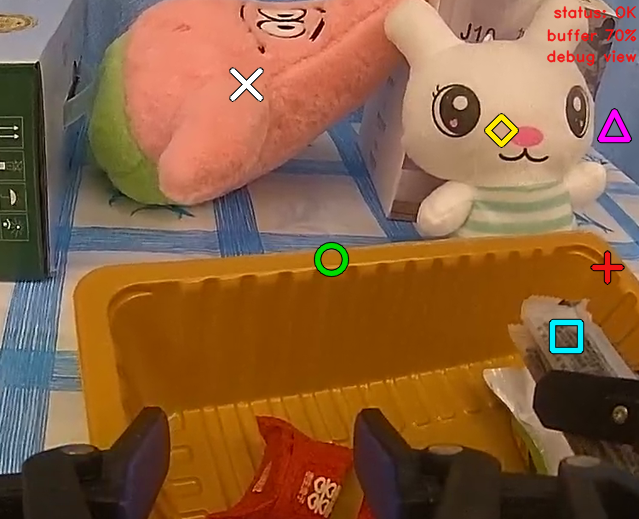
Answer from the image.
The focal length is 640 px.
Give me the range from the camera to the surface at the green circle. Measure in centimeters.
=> 26.6
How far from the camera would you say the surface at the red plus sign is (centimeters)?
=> 31.2
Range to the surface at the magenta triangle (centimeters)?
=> 66.5
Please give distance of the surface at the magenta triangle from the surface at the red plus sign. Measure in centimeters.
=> 43.0
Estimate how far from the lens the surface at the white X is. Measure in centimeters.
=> 36.1
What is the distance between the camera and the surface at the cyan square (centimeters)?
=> 20.6
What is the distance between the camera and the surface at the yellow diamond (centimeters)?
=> 33.2
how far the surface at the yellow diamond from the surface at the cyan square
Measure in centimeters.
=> 15.9
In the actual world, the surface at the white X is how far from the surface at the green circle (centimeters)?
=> 14.8
